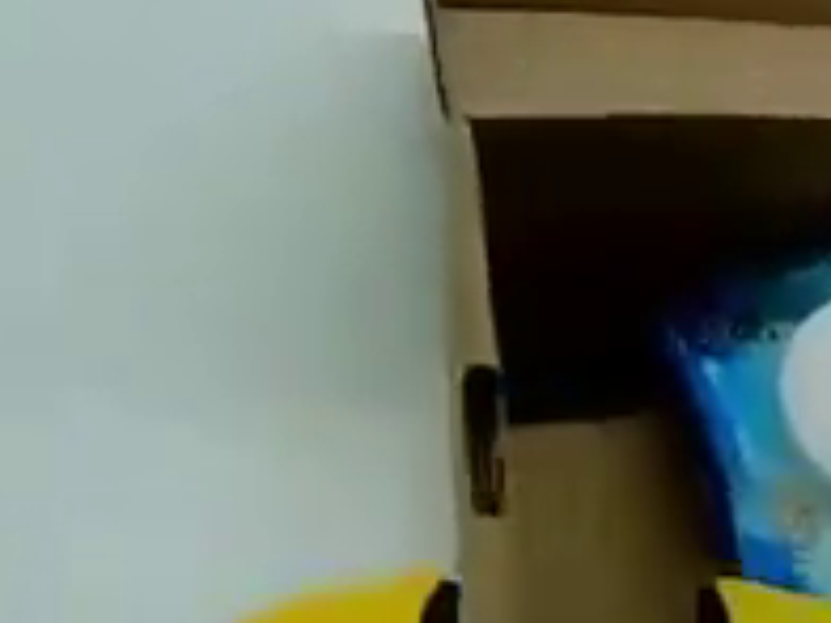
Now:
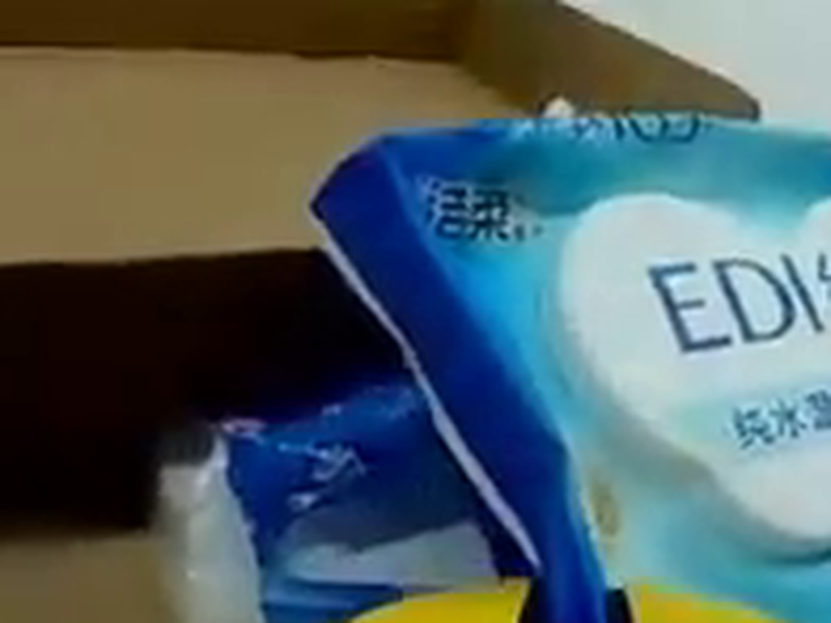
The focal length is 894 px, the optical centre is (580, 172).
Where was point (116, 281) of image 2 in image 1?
out of view
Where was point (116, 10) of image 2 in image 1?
out of view
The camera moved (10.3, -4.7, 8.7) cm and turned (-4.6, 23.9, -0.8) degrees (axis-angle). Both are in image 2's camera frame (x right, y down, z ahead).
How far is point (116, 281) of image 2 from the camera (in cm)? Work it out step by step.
In image 1: out of view, so can't triangulate
Estimated depth ≈ 15.9 cm
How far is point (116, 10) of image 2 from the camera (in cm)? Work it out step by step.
In image 1: out of view, so can't triangulate
Estimated depth ≈ 26.8 cm
